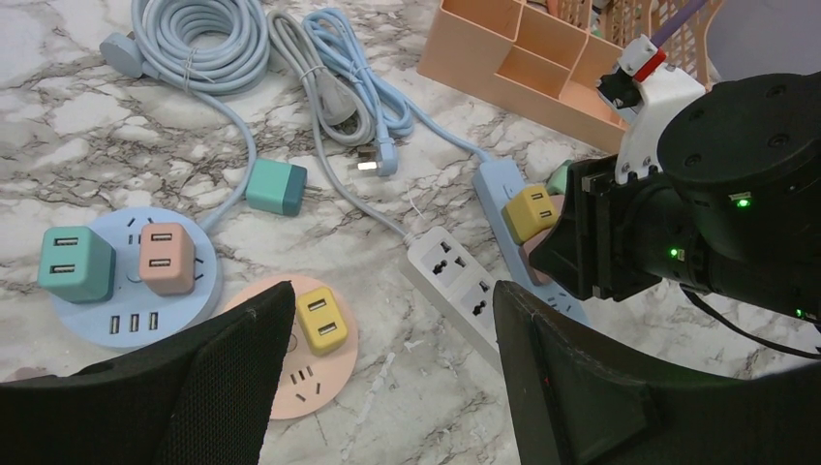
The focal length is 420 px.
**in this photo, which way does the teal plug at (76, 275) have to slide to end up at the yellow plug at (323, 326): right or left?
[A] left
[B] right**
[B]

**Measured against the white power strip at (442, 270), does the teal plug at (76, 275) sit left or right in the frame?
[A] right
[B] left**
[B]

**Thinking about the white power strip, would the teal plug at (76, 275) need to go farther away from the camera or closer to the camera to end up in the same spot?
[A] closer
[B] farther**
[B]

